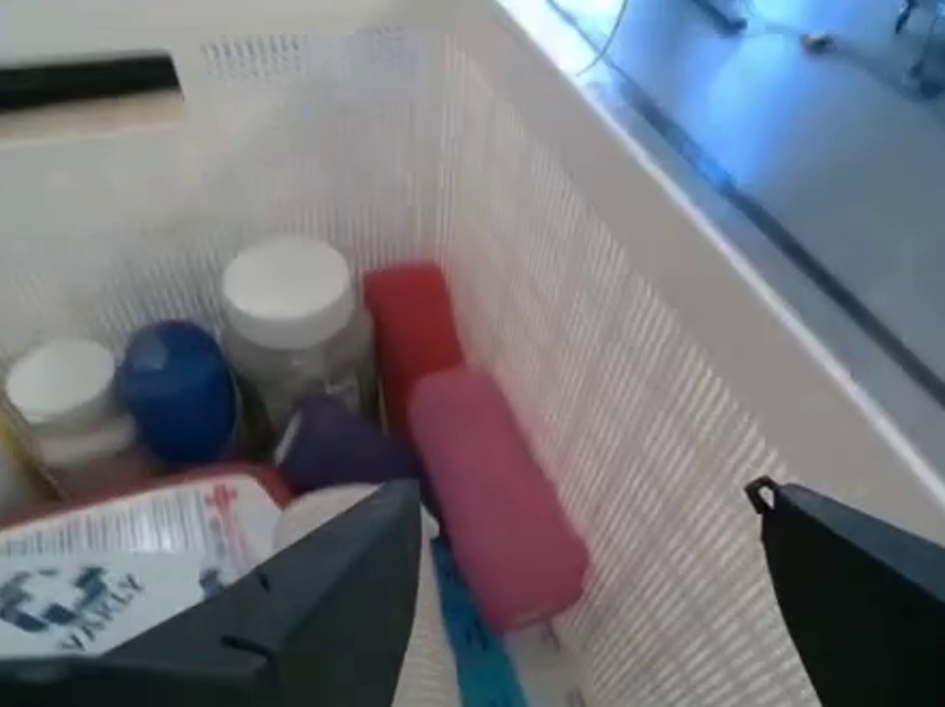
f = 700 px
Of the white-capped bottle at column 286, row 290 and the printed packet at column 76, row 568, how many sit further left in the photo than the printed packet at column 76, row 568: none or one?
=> none
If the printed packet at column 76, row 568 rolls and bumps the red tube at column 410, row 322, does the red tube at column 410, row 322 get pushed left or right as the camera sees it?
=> right
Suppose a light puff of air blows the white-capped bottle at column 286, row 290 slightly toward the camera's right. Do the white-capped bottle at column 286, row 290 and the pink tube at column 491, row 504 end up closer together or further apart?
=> closer together
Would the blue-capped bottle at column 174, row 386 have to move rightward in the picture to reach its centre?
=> yes
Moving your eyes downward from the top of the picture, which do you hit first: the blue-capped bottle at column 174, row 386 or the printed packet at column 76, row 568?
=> the blue-capped bottle
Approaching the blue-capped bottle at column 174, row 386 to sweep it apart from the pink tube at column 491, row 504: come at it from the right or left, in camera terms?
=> right
